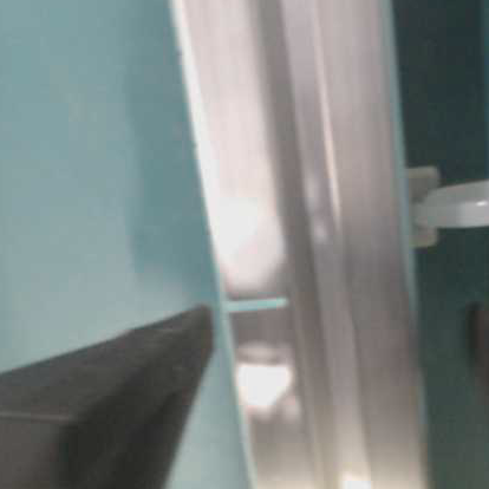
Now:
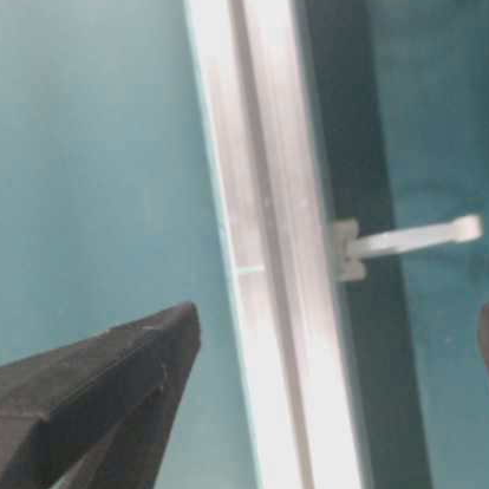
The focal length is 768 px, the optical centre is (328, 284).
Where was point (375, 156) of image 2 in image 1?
[473, 53]
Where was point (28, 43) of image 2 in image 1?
out of view
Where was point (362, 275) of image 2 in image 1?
[434, 241]
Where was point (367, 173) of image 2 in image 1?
[458, 81]
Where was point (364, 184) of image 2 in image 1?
[451, 101]
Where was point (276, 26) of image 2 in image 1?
out of view
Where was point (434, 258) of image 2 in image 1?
out of view
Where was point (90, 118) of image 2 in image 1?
out of view
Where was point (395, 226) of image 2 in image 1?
out of view
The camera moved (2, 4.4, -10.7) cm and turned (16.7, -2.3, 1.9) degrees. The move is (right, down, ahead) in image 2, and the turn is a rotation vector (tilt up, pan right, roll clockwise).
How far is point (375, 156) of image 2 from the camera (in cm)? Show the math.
Match in image 1: (473, 53)
Lens distortion: small
Without the rotation = (473, 53) rotated by (-16.7, 2.3, -1.9) degrees = (494, 278)
Disparity in y = 278 − 156 = 122 px
Pixels from centre = 278 − 284 = -6 px
Depth = (focal length × move down − pixels from centre × move ahead) ÷ disparity = (768 × 4.4 − (-6) × (-10.7)) ÷ 122 = (3379.2 − 64.2) ÷ 122 = 3315 ÷ 122 = 27.2 cm
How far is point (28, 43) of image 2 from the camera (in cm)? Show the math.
Match in image 1: out of view, so can't triangulate
Depth by eye ≈ 27.3 cm
